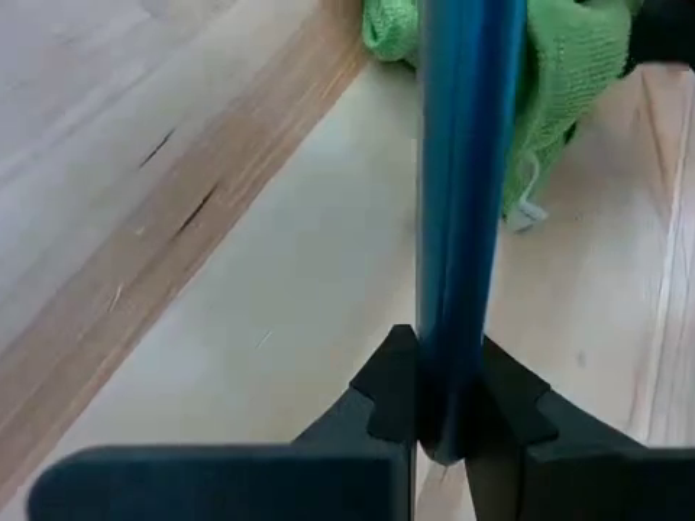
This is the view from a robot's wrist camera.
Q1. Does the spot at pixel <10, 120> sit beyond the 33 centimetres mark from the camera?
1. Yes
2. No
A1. 2

